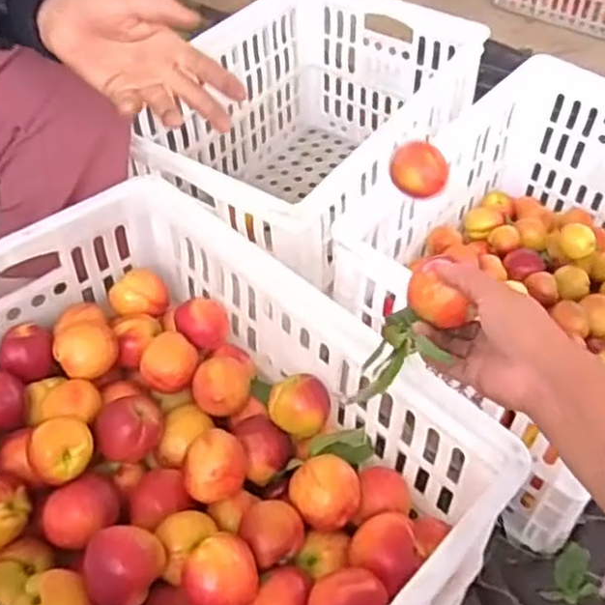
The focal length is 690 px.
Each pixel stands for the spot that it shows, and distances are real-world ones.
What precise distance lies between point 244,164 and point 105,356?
0.527 meters

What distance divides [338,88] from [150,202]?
21.57 inches

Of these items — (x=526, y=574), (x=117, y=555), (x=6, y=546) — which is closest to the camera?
(x=117, y=555)

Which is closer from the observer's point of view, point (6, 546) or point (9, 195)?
point (6, 546)

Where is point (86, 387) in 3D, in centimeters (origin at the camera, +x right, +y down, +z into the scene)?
(-20.2, 7.6, 68.5)

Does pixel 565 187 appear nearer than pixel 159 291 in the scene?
No

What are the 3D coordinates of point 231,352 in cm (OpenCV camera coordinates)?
(-7.7, 5.2, 78.1)

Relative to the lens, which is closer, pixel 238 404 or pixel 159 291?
pixel 238 404

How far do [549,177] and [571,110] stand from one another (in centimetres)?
12.1

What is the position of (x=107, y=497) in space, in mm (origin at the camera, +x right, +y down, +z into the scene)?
(-166, 163, 637)

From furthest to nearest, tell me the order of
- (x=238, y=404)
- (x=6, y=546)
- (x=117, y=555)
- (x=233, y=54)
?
(x=233, y=54), (x=238, y=404), (x=6, y=546), (x=117, y=555)

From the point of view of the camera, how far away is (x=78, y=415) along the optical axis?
2.204 ft

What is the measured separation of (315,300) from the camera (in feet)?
2.125

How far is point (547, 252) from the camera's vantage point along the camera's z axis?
3.194ft

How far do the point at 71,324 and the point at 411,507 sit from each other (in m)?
0.385

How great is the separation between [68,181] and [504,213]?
59.4 cm

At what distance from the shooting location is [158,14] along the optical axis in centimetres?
51.2

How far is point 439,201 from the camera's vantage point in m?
0.898

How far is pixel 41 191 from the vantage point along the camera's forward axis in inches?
31.35

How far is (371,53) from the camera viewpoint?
108.8 cm

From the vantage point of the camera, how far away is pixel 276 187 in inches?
45.74

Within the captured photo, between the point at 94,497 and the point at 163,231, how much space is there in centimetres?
29.0

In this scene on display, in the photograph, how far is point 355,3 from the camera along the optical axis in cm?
104.4
